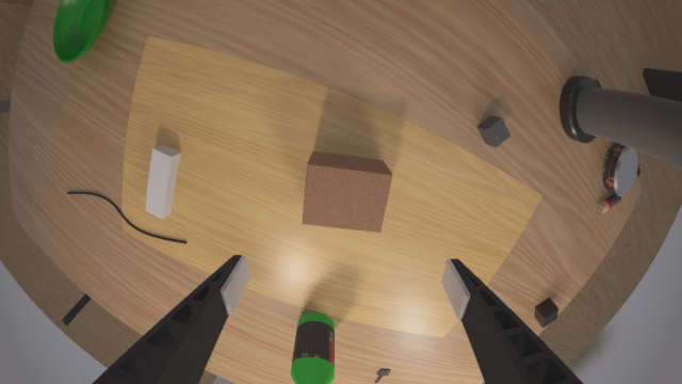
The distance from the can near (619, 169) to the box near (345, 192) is 41 cm.
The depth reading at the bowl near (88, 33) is 19 cm.
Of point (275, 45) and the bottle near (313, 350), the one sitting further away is the bottle near (313, 350).
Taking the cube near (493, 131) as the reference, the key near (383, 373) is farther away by 16 cm.
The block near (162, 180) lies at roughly 25 cm from the camera.
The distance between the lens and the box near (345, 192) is 22 cm.
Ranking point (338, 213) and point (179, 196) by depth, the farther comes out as point (179, 196).
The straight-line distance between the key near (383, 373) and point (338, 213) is 36 cm.
